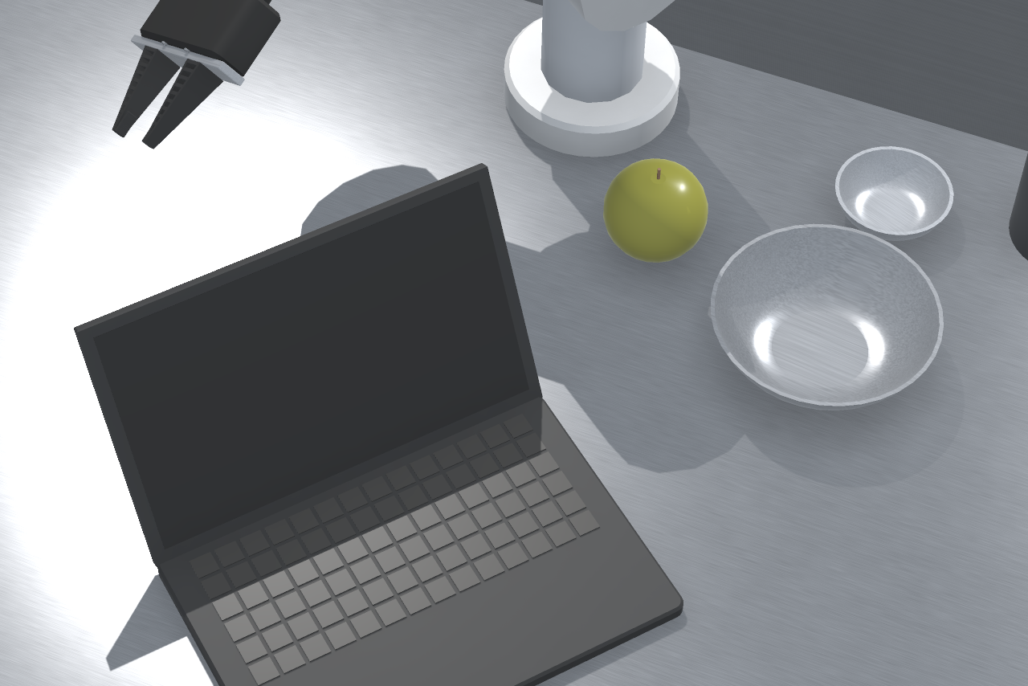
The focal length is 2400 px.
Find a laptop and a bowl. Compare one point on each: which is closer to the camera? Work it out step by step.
Laptop: at (368, 462), depth ≈ 169.6 cm
Bowl: at (894, 193), depth ≈ 187.8 cm
Compare the depths: 169.6 < 187.8
Answer: laptop
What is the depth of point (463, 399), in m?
1.713
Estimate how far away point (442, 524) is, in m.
1.671
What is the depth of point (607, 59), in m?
1.854
